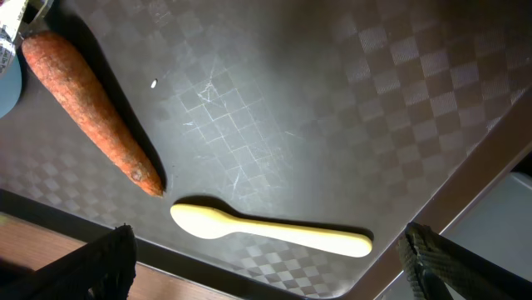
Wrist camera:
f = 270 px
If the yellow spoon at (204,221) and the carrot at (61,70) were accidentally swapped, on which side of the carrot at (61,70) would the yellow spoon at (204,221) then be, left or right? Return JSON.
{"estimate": "left"}
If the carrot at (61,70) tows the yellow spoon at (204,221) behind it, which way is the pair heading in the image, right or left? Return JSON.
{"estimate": "left"}
